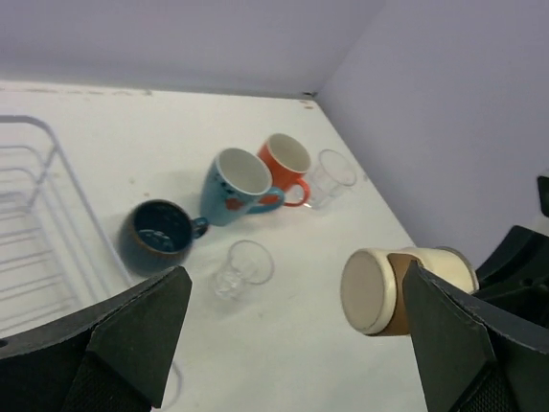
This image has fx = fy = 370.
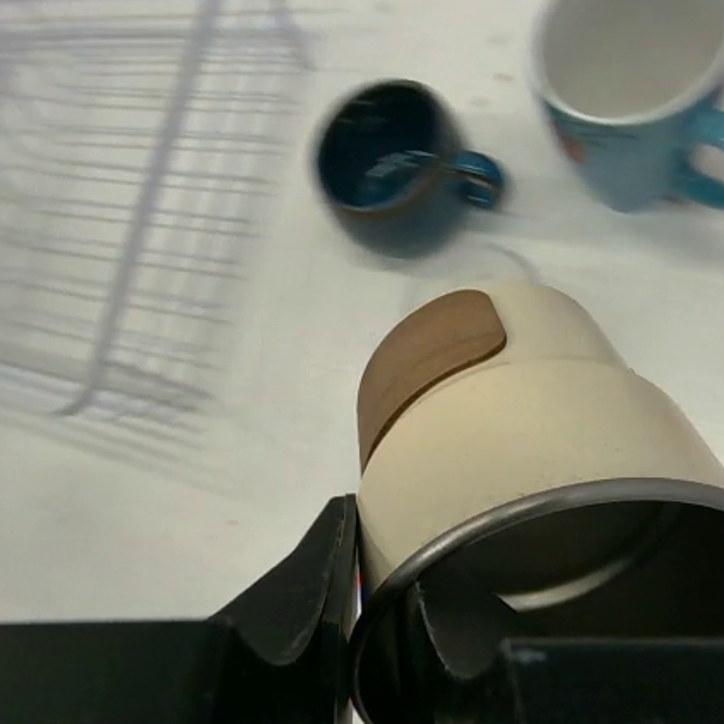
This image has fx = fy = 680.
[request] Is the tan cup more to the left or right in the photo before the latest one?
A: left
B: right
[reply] B
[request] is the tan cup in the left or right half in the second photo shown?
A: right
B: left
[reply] A
